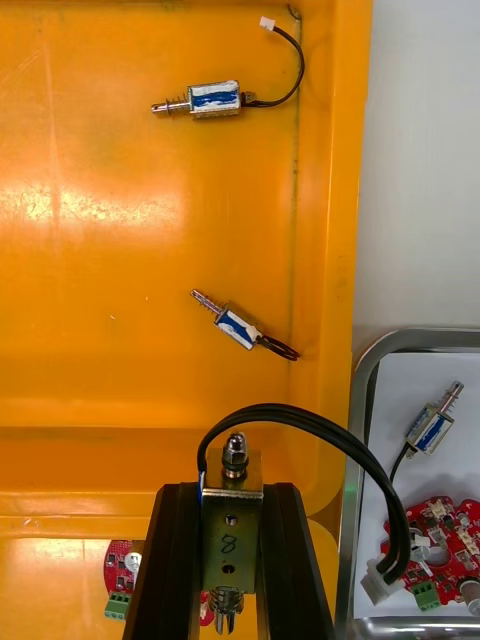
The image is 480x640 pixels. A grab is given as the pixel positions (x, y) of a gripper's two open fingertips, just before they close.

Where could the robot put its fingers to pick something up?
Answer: [[203, 71], [209, 138]]

